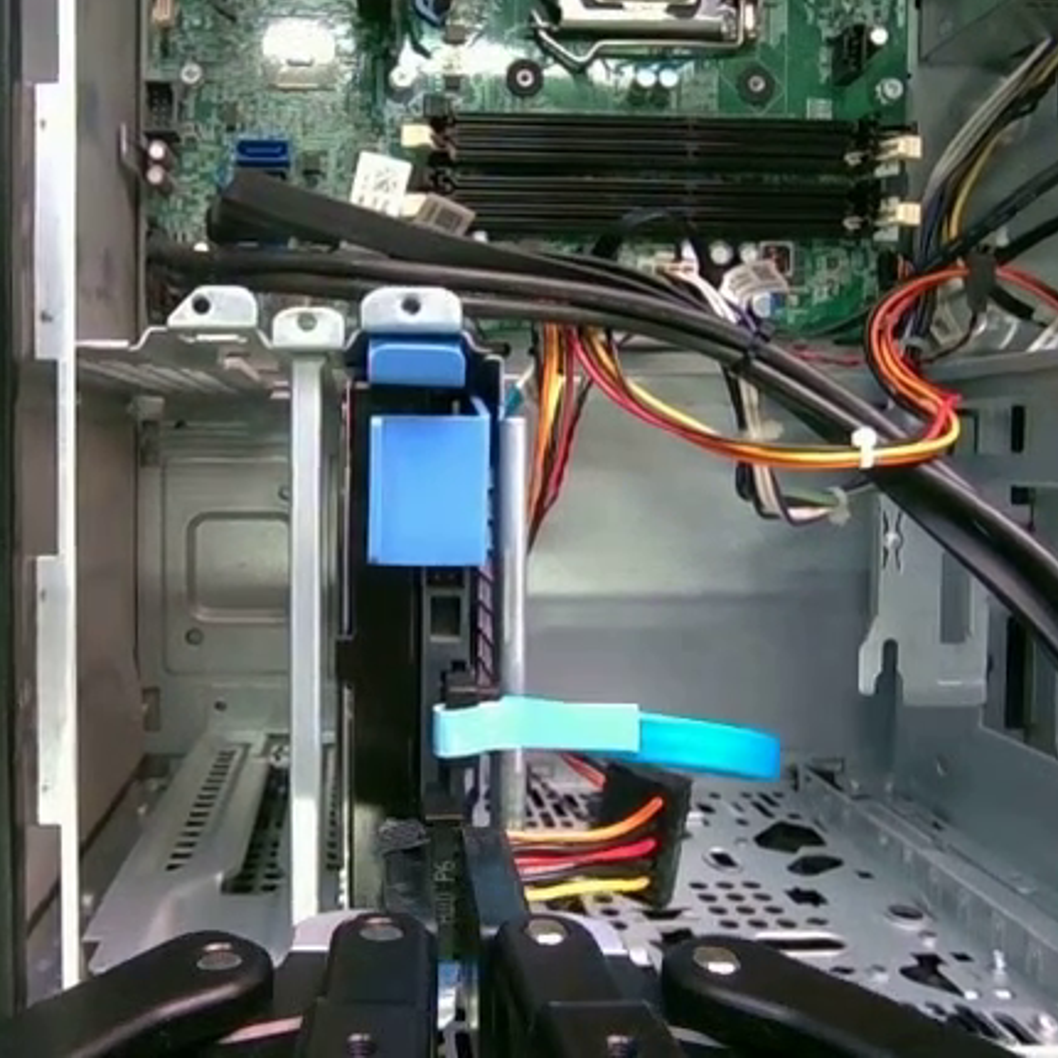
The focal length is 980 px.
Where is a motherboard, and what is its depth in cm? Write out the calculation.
Pixel: (586, 55)
Edges: (146, 105), (906, 105)
Size in the image = 906 - 146 = 760 px
Actual size ≈ 24.4 cm
Distance from the camera = focal length × actual size / size in the image = 980 × 24.4 / 760 = 31.5 cm
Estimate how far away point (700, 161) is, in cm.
30.5
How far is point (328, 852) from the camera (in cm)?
17.5
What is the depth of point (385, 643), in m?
0.17
